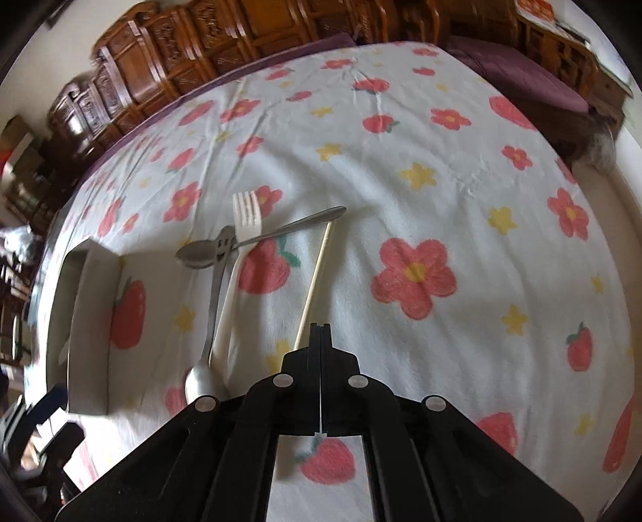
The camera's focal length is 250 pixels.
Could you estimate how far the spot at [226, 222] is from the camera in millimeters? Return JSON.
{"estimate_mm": 206}
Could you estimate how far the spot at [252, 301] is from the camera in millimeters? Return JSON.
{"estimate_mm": 168}
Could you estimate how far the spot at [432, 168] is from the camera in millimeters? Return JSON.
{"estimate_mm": 177}
